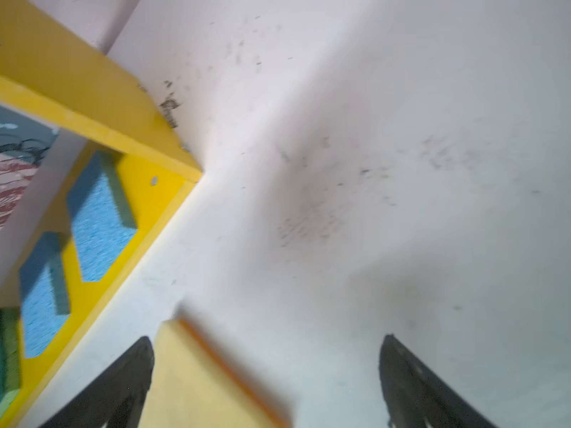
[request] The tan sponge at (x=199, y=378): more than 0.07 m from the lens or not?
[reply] Yep
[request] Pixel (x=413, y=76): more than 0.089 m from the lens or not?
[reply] Yep
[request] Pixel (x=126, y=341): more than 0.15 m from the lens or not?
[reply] Yep
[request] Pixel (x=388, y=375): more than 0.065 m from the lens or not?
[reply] Yep
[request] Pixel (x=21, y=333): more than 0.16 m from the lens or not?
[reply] Yep
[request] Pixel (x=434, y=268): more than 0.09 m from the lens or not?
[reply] Yep
